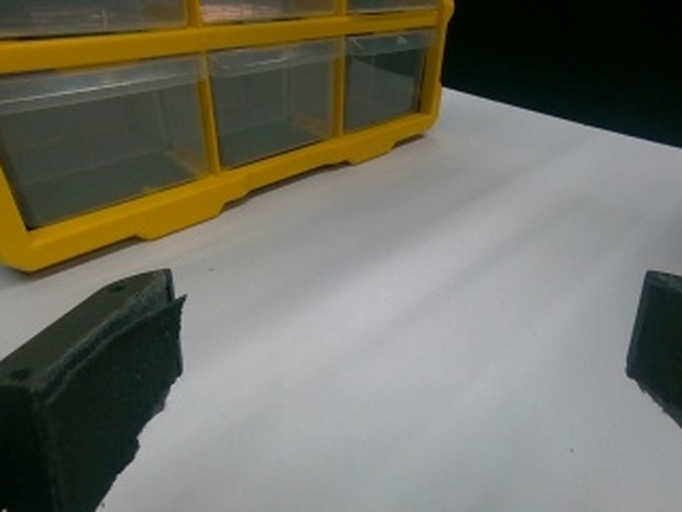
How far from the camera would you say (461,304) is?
26.5cm

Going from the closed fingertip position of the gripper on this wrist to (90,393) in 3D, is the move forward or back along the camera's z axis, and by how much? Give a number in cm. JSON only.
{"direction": "back", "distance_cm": 5.3}

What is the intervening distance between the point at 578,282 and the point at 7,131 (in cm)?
33.0

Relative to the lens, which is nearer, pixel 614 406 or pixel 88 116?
pixel 614 406

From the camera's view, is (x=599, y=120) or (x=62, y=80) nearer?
(x=62, y=80)

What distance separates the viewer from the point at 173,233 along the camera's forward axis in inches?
12.43

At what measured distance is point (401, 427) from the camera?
197 mm

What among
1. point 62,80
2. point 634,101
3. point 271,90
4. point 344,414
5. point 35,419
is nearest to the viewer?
point 35,419

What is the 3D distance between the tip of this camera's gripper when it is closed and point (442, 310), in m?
0.155

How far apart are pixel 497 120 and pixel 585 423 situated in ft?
1.363

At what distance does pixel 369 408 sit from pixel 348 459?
0.087ft

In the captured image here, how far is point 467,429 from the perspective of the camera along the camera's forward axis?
0.197 m

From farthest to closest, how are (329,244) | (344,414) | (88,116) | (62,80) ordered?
(329,244)
(88,116)
(62,80)
(344,414)

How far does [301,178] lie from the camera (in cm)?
39.2

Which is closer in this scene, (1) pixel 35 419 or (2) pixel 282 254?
(1) pixel 35 419

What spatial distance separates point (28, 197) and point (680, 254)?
0.416 m

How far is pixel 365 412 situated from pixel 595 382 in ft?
0.378

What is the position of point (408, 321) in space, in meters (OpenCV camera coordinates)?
(0.037, 0.036, 0.253)

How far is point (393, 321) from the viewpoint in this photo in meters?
0.252

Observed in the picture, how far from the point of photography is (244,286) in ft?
0.894

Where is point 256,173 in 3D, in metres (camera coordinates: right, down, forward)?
(-0.062, -0.061, 0.349)

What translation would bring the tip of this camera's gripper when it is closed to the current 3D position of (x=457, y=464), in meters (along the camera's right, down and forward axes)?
(0.032, 0.076, 0.071)

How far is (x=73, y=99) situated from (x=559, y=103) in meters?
0.516

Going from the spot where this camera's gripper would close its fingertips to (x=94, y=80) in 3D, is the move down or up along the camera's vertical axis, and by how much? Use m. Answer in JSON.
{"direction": "up", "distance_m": 0.098}

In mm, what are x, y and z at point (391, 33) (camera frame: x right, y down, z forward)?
(42, -187, 386)

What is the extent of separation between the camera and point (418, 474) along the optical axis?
18.0 cm

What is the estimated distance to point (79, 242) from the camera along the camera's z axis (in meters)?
0.275
